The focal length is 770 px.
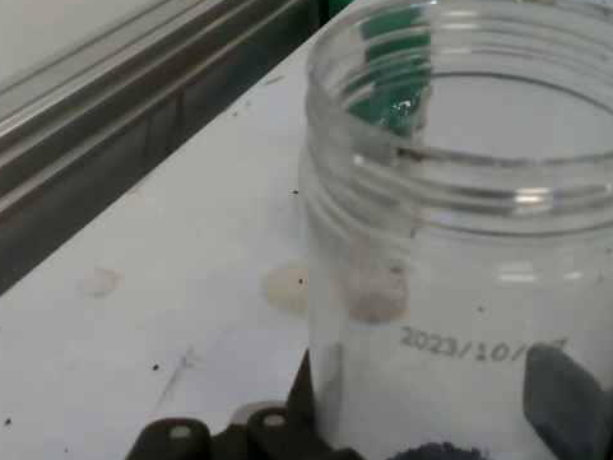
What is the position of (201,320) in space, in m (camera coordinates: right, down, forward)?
(-0.048, 0.042, 0.352)

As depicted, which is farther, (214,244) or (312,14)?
(312,14)

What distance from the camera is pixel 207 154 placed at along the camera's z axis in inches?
18.77

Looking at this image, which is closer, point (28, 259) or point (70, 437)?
point (70, 437)

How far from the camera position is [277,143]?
484mm

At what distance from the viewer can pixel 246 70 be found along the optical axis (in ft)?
2.908

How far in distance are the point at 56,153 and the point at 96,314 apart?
25.8cm

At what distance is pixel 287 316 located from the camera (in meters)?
0.351

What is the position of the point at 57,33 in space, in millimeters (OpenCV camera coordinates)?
(-211, -167, 659)

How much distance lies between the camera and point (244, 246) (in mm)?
397

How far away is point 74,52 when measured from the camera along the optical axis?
638 millimetres

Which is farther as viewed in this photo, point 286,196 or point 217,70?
point 217,70

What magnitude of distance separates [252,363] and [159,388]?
0.040 metres

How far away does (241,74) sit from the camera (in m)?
0.884

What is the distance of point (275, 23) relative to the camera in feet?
2.777

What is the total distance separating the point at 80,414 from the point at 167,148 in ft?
1.752

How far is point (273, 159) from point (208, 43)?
11.97 inches

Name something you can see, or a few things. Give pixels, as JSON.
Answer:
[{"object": "jar", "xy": [492, 249]}]
